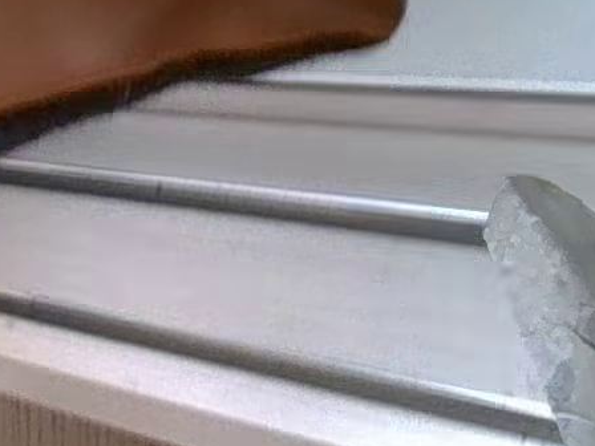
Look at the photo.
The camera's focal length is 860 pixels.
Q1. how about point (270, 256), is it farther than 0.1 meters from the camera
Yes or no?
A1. yes

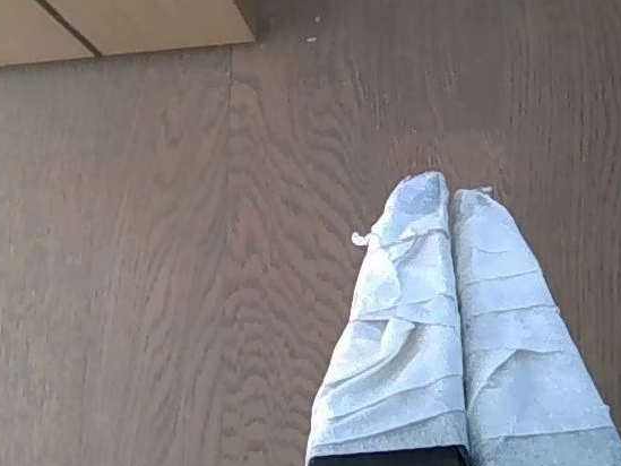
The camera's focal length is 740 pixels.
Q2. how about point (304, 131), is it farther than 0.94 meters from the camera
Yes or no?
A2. no

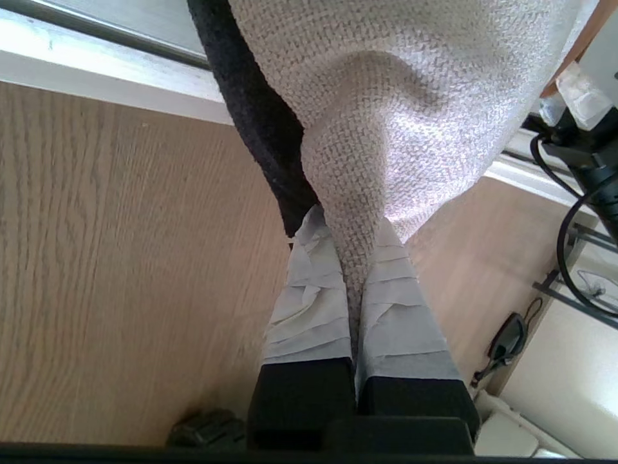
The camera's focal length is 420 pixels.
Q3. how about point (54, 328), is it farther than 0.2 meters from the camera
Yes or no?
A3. yes

